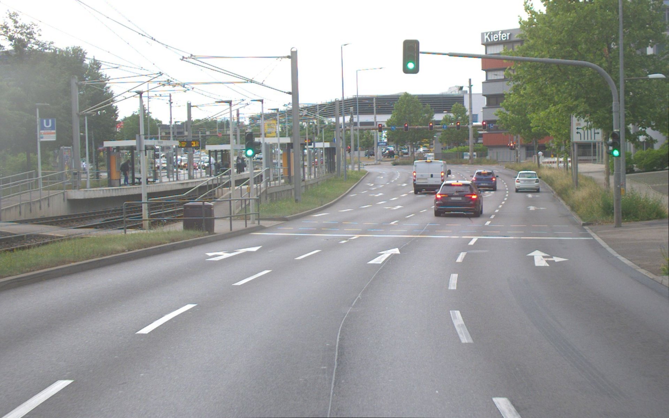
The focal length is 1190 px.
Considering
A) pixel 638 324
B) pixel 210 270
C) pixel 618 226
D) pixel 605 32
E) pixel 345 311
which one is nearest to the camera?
pixel 638 324

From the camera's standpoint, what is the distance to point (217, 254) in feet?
82.2

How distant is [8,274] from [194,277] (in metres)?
3.11

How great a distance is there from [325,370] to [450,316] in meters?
4.42

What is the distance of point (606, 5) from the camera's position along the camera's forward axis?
151 ft

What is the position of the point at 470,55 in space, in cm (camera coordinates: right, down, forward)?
(431, -463, 3714)

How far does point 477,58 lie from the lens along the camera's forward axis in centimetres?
3719

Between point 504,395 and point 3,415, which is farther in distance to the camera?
point 504,395

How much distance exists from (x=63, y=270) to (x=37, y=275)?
141 centimetres

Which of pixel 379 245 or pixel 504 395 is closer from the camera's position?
pixel 504 395

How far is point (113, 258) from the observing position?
21.6 m

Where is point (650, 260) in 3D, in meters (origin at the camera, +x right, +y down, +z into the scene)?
(6.42, 1.12, 24.12)

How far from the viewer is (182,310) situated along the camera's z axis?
14.9m

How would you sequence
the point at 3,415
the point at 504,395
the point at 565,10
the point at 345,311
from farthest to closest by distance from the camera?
the point at 565,10
the point at 345,311
the point at 504,395
the point at 3,415

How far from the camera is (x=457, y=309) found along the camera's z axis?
15.1m

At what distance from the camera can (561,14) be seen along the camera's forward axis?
158 ft

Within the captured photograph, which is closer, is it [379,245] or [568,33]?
[379,245]

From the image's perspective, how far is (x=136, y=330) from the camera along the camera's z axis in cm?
1264

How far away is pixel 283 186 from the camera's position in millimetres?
58592

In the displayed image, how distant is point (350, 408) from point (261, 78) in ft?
163

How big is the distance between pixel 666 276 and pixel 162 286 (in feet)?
27.8

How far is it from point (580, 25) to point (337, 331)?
36387 mm

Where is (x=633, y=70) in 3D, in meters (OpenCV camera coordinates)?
(11.44, -5.07, 45.40)
